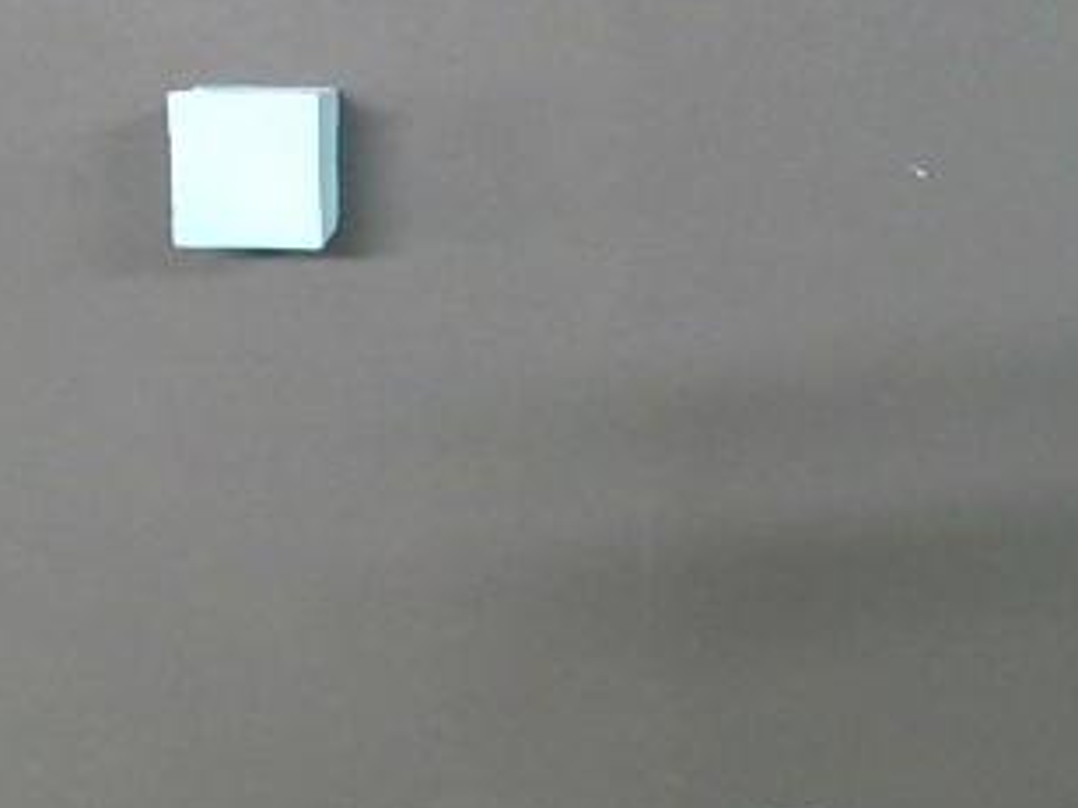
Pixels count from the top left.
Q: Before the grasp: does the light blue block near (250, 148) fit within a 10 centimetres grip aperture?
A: Yes
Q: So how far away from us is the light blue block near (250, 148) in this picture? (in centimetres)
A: ~51.7 centimetres
